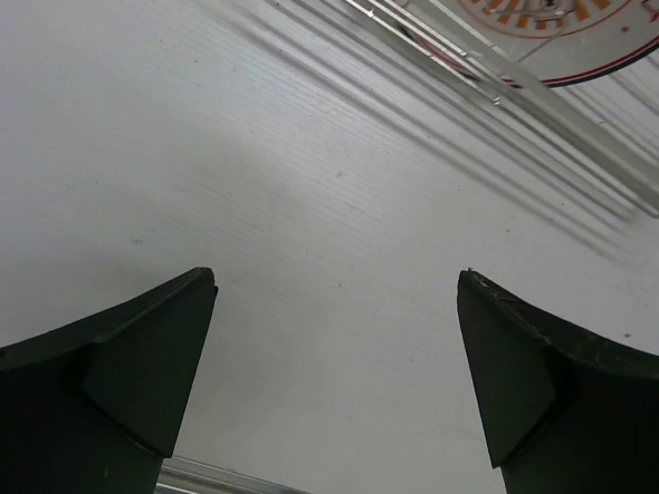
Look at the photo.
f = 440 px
- Which direction and how far sideways to align the fingertips with the rack at <639, 160>? Tell me briefly.
- Best guess: 10.4 inches right.
- Are my fingertips within 5 inches of the top plate at <633, 2>?
- no
- how far ahead of the gripper tips is the rack at <639, 160> along its axis
Tell me briefly.
- 8.5 inches ahead.
